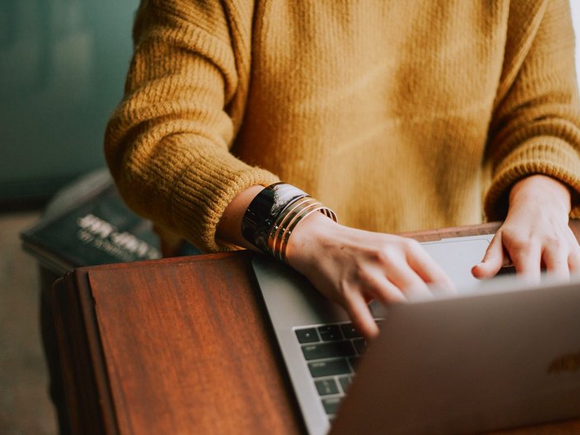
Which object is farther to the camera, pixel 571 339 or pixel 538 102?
pixel 538 102

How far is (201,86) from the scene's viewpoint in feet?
2.33

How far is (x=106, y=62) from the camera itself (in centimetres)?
178

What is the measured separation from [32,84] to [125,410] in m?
1.56

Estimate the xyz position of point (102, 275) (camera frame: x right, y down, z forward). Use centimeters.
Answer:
(-18, 6, 54)

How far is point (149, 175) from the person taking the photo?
2.17 feet

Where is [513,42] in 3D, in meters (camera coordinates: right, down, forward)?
(0.33, -0.26, 0.82)

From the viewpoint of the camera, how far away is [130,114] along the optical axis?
70 cm

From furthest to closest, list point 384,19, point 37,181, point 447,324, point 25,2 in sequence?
1. point 37,181
2. point 25,2
3. point 384,19
4. point 447,324

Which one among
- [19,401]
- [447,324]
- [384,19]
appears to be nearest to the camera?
[447,324]

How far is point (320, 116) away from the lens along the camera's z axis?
0.80m

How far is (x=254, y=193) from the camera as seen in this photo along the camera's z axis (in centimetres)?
61

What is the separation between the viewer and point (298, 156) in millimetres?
828

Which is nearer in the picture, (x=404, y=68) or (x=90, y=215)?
(x=404, y=68)

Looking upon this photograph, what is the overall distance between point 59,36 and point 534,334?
169 centimetres

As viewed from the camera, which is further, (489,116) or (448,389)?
(489,116)

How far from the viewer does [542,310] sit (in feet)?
1.14

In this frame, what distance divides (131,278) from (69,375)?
0.10 metres

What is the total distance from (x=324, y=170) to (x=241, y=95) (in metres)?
0.17

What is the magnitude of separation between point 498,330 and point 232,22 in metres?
0.52

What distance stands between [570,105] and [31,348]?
140cm

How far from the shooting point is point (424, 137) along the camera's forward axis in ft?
2.91

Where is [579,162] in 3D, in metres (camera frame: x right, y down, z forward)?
(0.40, -0.07, 0.75)
